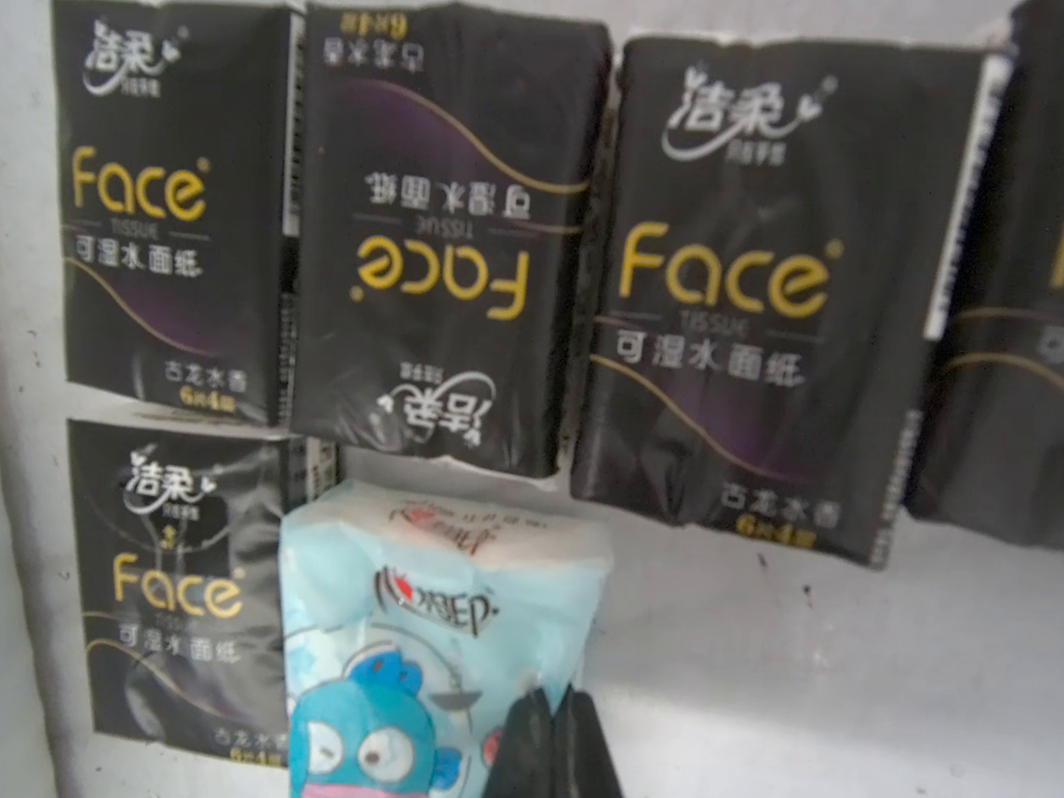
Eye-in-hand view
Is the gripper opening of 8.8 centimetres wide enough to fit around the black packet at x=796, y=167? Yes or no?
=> yes
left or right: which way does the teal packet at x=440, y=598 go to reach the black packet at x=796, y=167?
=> right
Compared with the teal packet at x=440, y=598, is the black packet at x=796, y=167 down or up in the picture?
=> up
